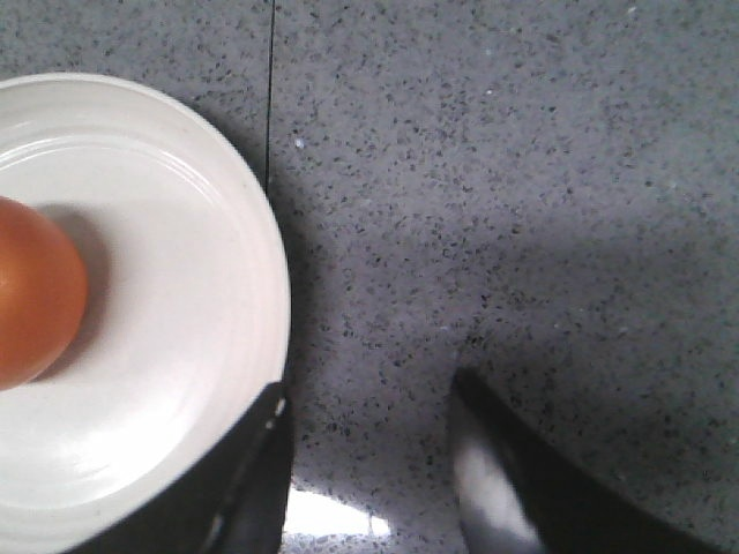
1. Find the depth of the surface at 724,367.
20.9 cm
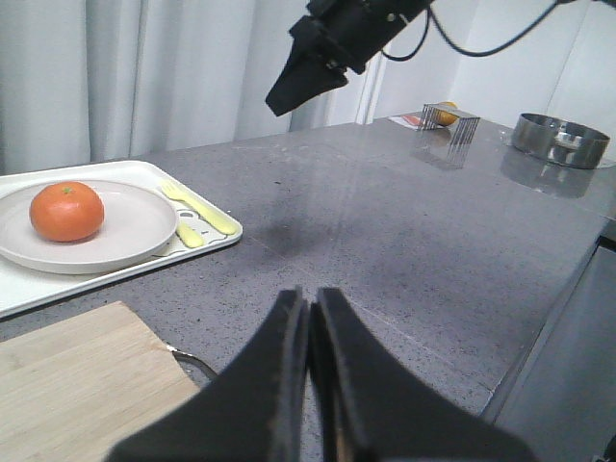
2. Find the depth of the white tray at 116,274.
47.5 cm
